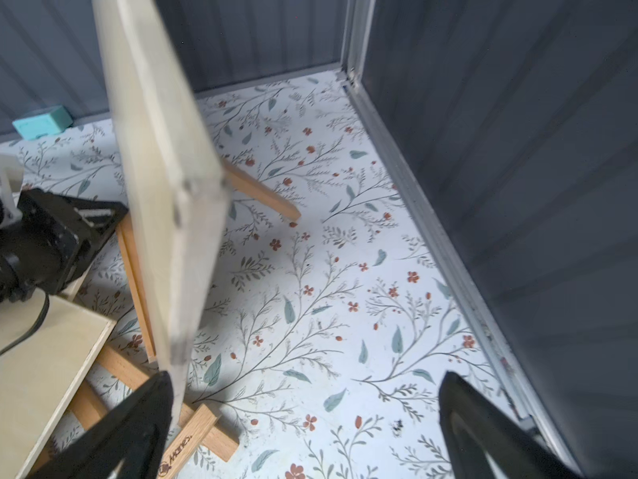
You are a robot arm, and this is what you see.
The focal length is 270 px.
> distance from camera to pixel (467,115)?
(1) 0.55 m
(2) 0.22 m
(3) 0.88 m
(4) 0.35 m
4
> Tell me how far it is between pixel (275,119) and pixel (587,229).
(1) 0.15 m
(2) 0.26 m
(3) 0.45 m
3
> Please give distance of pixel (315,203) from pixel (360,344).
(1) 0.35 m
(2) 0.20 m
2
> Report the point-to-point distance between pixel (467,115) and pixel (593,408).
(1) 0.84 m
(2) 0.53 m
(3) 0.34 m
3
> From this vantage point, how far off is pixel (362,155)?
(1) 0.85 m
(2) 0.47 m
2
